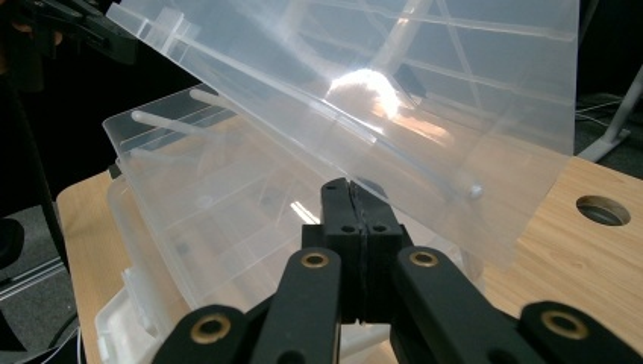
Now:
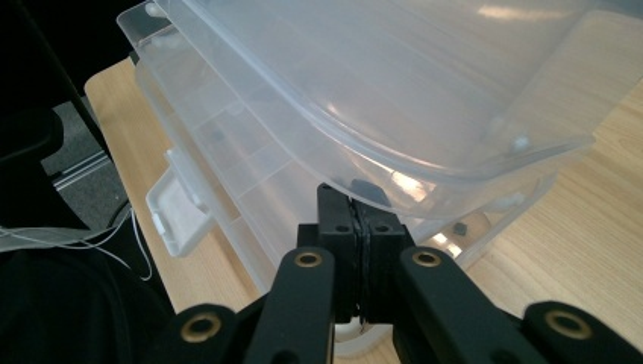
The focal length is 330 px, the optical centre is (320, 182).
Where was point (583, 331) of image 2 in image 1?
on the gripper
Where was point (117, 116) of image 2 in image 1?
[84, 226]
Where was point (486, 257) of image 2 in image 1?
out of view
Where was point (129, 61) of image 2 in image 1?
[107, 174]
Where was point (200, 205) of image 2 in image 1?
[150, 328]
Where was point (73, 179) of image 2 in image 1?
[22, 287]
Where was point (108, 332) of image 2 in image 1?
out of view
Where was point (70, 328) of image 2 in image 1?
out of view
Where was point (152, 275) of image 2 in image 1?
out of view
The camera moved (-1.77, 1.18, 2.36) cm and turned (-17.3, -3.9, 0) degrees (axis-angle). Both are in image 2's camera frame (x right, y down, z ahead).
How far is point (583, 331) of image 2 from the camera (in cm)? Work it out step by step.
In image 1: it moves with the camera, so can't triangulate
Estimated depth ≈ 5.1 cm
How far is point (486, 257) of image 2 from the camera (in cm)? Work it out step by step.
In image 1: out of view, so can't triangulate
Estimated depth ≈ 26.5 cm
